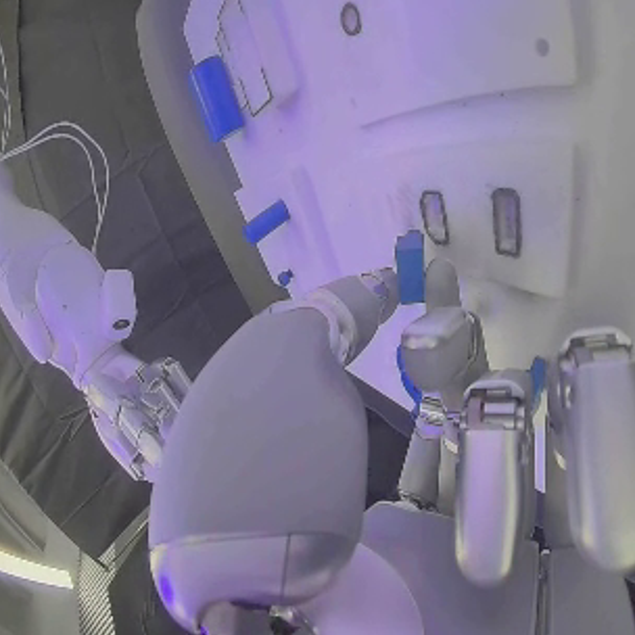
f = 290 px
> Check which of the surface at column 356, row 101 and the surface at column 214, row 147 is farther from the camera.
the surface at column 214, row 147
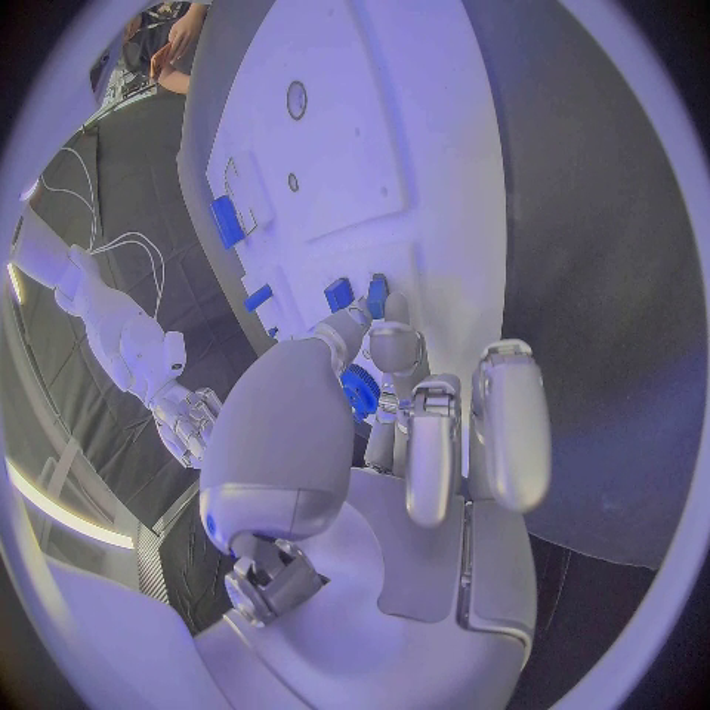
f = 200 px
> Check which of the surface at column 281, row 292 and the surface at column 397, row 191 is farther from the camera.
the surface at column 281, row 292
